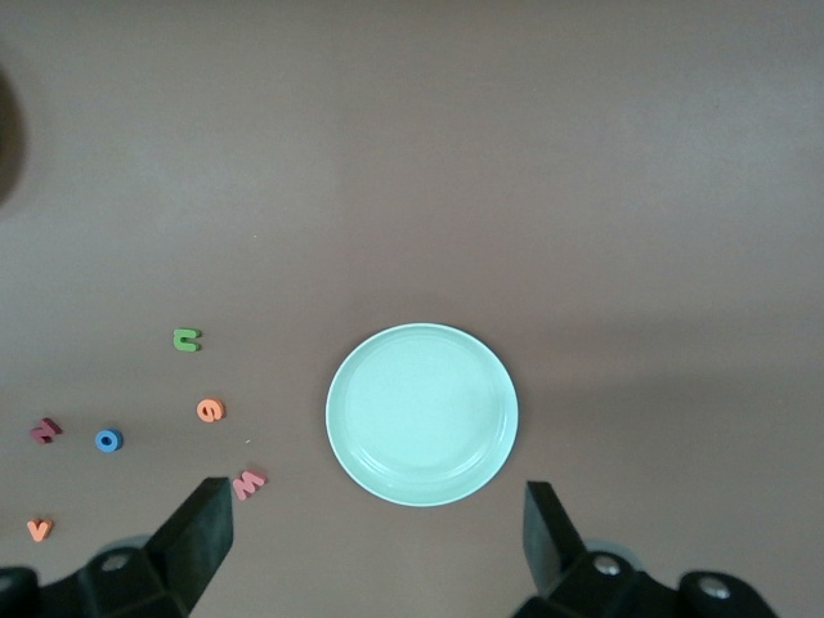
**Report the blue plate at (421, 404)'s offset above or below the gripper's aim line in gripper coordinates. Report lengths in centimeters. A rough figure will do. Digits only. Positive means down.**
8

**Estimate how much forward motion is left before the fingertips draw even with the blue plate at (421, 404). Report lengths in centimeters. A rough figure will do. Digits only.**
36

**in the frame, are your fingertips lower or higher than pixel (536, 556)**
higher

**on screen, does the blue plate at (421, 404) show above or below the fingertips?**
above

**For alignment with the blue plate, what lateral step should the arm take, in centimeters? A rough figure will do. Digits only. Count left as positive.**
-2

